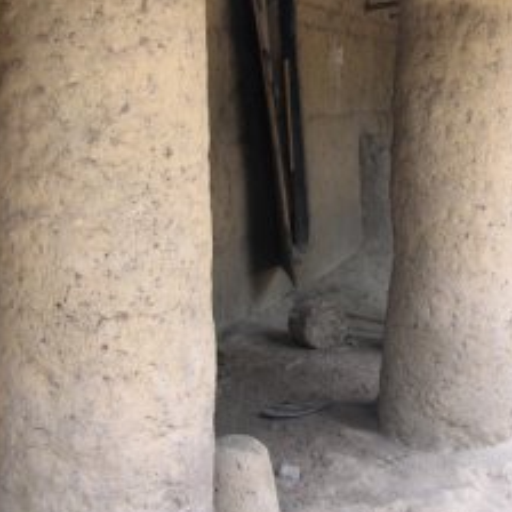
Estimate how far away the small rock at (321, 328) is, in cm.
505.9
